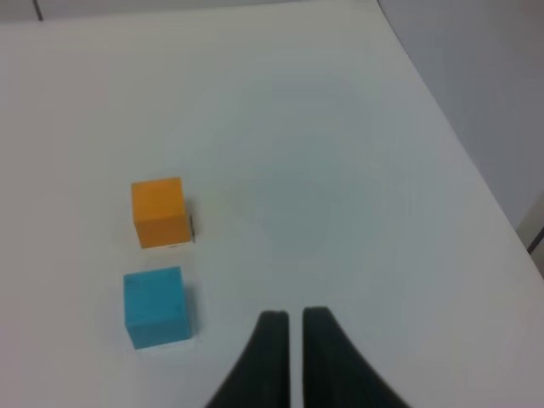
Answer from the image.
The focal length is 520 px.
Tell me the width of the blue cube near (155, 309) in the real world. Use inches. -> About 1.6 inches.
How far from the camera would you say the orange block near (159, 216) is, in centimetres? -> The camera is 41.1 centimetres from the orange block near (159, 216).
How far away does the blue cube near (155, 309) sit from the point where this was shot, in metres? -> Close to 0.360 metres.
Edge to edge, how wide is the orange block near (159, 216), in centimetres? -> Looks like 4.1 centimetres.
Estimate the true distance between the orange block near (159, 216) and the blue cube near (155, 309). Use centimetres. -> About 8.2 centimetres, straight-line.
